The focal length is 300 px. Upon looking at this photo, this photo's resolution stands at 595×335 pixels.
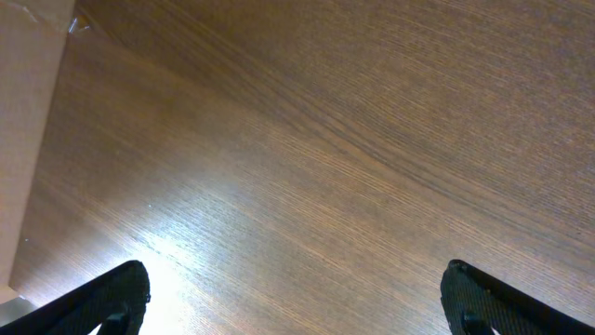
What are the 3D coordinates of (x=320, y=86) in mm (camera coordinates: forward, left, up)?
(278, -20, 76)

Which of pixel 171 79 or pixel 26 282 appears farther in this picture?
pixel 26 282

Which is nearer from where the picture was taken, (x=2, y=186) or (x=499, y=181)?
(x=499, y=181)

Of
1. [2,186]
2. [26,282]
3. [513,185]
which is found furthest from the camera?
[26,282]

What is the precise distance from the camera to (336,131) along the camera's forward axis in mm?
279

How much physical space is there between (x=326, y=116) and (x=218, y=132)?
0.113m

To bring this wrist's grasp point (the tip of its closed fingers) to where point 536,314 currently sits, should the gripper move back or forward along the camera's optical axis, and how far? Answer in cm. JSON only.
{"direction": "back", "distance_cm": 3.4}

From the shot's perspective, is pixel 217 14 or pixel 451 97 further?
pixel 217 14

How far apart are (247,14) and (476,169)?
9.86 inches

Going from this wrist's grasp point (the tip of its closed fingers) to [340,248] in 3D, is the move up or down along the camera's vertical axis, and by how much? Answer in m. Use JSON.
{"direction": "down", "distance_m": 0.044}

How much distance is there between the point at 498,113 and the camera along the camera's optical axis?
0.242 metres

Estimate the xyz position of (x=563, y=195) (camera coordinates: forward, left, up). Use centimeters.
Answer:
(23.6, -21.0, -2.2)

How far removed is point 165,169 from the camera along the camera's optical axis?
1.098 ft

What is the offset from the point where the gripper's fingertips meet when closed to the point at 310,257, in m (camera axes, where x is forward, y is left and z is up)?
(0.205, -0.013, -0.055)

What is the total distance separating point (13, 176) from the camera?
391mm

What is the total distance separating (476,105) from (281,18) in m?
0.188

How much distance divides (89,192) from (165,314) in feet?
0.578

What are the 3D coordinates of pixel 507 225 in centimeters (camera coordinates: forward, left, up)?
(25.0, -17.4, -4.8)

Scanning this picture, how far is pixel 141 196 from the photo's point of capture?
34.8 cm

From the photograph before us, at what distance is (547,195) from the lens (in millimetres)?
239

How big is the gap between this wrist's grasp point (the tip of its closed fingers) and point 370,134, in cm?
19.8

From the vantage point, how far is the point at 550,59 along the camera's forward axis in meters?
0.228

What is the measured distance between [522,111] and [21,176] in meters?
0.566

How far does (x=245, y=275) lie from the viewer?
12.73 inches

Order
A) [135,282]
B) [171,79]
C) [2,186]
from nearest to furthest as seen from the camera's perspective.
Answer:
[135,282]
[171,79]
[2,186]

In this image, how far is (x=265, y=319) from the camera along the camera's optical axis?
32.4cm

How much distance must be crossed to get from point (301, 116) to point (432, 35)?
0.426 ft
